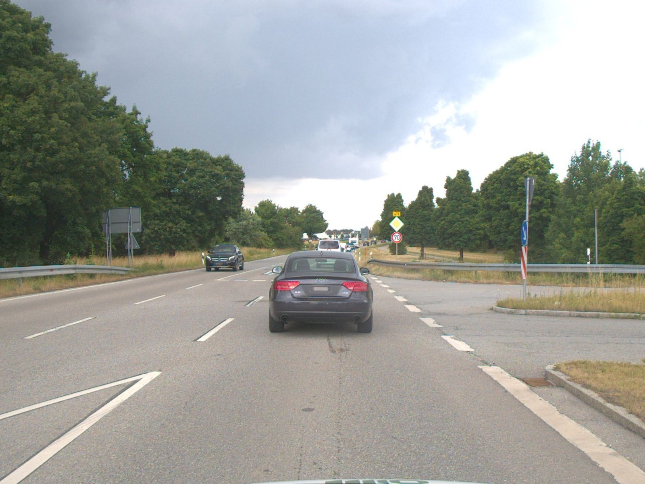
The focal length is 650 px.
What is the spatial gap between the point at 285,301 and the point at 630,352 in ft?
17.2

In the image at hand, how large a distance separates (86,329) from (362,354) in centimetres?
540

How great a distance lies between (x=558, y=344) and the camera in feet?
33.1

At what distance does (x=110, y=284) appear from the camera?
2544 cm

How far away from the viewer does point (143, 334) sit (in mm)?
11376

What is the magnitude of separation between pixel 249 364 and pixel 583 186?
140 feet

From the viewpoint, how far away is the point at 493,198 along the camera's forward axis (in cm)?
5609

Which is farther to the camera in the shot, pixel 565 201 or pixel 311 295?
pixel 565 201

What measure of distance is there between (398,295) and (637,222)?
18.0 meters

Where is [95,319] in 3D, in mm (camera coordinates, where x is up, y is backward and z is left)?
(-1498, -13431, 4620)

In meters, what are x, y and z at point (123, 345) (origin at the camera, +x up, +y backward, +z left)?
(-1.50, -10.09, 3.04)

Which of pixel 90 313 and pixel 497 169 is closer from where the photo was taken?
pixel 90 313

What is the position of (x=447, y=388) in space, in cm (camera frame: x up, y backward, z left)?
(-148, -691, -134)

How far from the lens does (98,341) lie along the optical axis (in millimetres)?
10360

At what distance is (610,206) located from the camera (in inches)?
1509

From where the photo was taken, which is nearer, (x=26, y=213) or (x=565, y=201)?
(x=26, y=213)

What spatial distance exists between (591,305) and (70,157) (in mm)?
20618

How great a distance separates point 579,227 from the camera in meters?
44.1

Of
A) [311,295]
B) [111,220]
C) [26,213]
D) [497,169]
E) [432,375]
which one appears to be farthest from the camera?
[497,169]

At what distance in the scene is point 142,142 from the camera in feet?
140

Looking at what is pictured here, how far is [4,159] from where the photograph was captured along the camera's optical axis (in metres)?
26.4

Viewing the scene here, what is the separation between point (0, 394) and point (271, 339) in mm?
4567

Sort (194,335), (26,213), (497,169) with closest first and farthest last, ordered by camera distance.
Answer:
(194,335) → (26,213) → (497,169)
